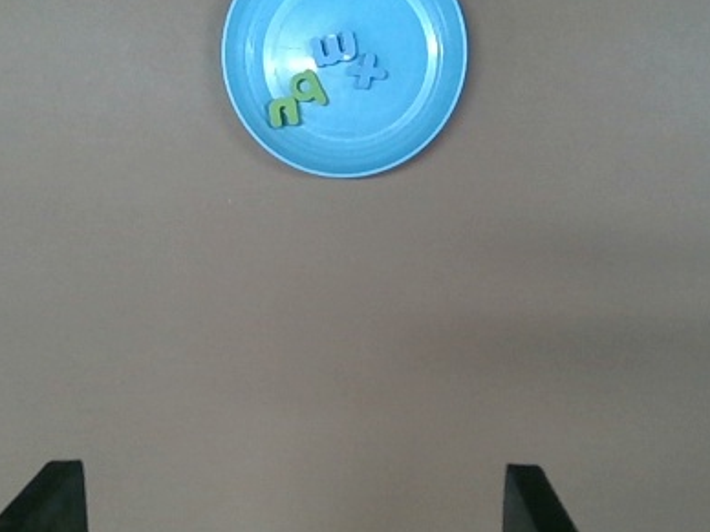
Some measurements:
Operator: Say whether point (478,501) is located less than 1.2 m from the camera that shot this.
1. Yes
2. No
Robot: 1
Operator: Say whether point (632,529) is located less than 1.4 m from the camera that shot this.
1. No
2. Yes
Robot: 2
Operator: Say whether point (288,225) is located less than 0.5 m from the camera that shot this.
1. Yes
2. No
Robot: 2
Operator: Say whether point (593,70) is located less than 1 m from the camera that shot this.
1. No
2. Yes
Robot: 2
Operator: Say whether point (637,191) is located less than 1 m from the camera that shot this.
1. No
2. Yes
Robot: 2
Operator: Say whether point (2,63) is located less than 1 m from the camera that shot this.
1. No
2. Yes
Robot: 2
